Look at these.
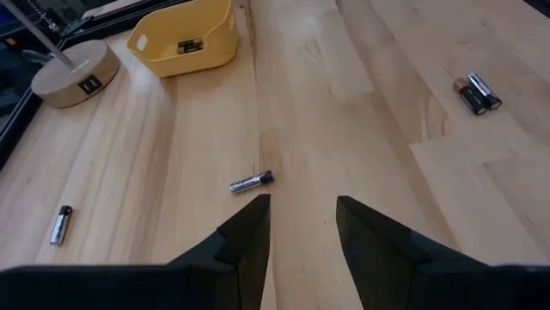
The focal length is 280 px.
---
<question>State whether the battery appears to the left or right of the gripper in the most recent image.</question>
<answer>right</answer>
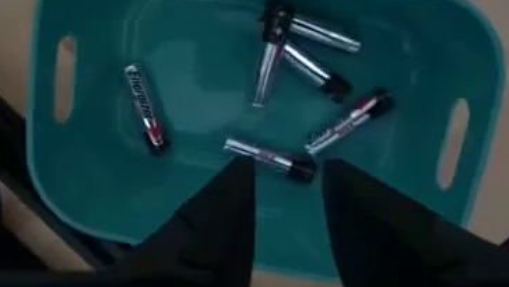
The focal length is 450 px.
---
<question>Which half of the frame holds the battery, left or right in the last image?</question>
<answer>left</answer>
